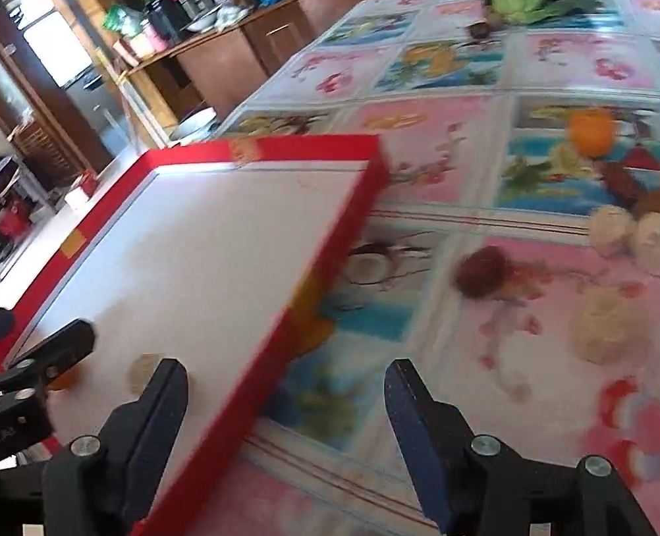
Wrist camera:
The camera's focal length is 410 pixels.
depth from camera for the spot at (67,103)
[1] 2.79 m
[2] 0.85 m
[3] 5.05 m
[4] 1.54 m
Answer:
[1]
How far does the camera sit from the spot at (143,473)?
[1] 0.14 m
[2] 0.07 m
[3] 0.04 m
Answer:
[2]
Estimate the distance from the camera to the spot at (493,196).
[1] 0.36 m
[2] 0.21 m
Answer:
[2]
What's the 3D distance the spot at (459,205) to the spot at (493,196)?
[1] 0.01 m
[2] 0.02 m
Answer:
[2]
Do you think the spot at (205,130) or the spot at (132,356) is closer to the camera?
[1] the spot at (132,356)
[2] the spot at (205,130)
Answer:
[1]
The spot at (459,205): less than 0.1 m from camera?
[1] No
[2] Yes
Answer:
[1]
What distance separates the spot at (287,307) from the camera?
[1] 0.17 m
[2] 0.08 m
Answer:
[1]
Find the real distance, not the image one, between the spot at (287,307) and the spot at (67,103).
[1] 1.94 m
[2] 3.74 m
Answer:
[2]
